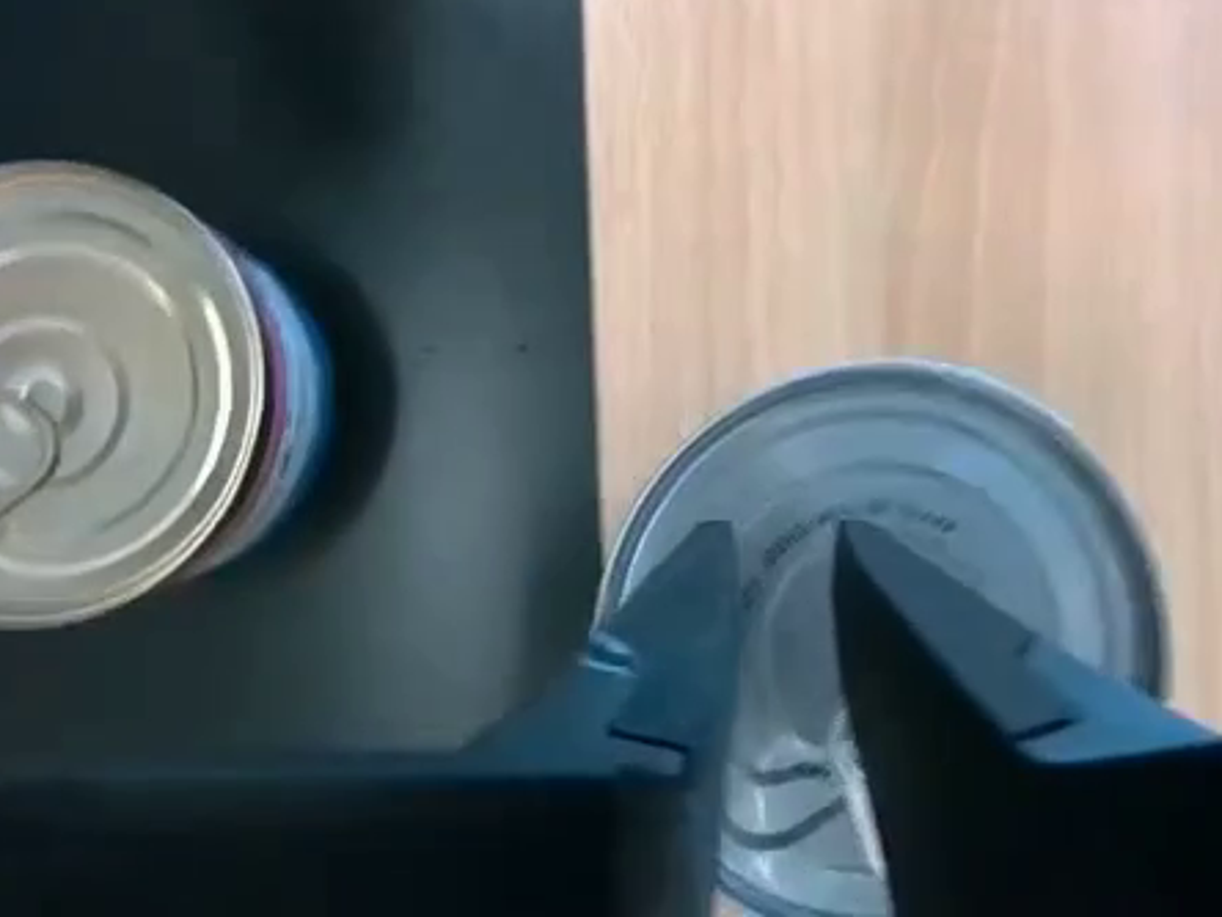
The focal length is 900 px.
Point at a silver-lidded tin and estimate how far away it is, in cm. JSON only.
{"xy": [56, 384], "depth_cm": 18.0}
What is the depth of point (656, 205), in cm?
18.5
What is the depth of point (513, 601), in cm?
21.9
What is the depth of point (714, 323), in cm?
18.4
